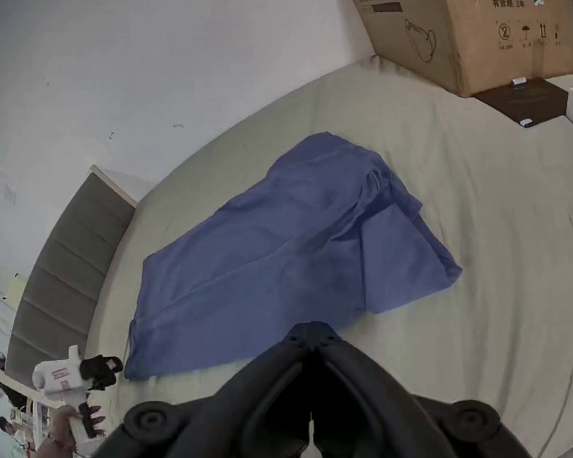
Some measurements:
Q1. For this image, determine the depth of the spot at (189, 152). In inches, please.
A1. Approx. 42.1 in.

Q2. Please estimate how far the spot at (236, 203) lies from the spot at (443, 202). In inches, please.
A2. Approx. 15.7 in.

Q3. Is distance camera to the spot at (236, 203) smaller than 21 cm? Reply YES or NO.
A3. NO.

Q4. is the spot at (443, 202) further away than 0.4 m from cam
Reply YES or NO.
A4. NO.

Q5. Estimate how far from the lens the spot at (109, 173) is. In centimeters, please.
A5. Approx. 109.2 cm.

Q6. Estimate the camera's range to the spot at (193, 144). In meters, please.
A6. Approx. 1.042 m.

